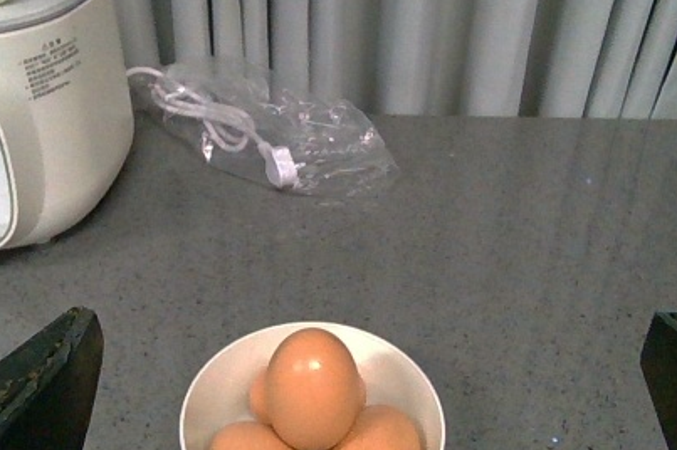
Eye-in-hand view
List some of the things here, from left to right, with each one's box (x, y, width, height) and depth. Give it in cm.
- power cord in plastic bag: [128, 57, 270, 139], 60.1 cm
- brown egg: [249, 368, 21, 57], 32.6 cm

